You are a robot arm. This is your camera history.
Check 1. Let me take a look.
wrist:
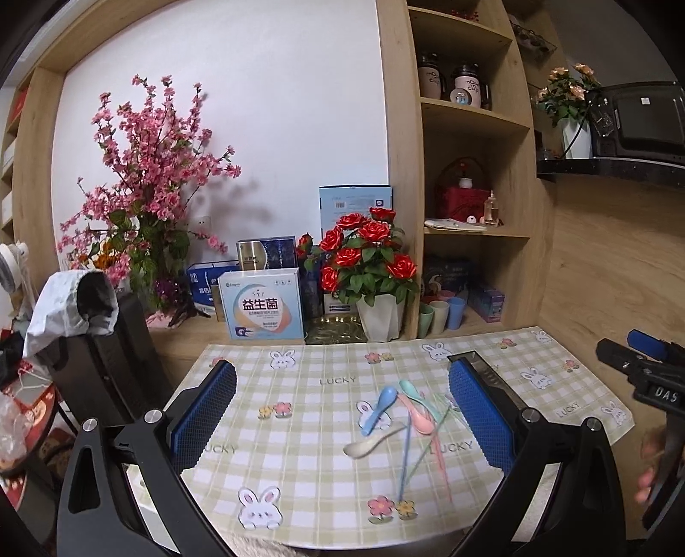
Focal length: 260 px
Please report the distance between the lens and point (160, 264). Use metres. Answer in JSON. {"result_m": 0.945}
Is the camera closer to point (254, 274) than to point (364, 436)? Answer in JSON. {"result": false}
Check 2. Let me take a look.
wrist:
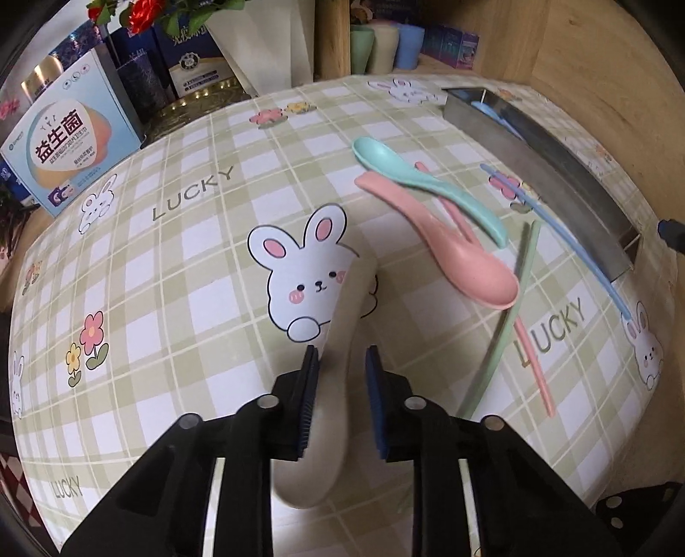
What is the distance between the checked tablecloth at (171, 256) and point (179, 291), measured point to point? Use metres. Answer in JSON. {"result_m": 0.036}
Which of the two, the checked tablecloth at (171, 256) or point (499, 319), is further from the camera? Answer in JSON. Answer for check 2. {"result": "checked tablecloth at (171, 256)"}
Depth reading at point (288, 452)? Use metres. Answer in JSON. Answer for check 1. {"result_m": 0.426}
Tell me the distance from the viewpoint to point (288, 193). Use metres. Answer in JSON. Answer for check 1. {"result_m": 1.005}
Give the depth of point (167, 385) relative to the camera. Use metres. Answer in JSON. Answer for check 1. {"result_m": 0.791}
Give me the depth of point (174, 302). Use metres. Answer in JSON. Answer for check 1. {"result_m": 1.006}
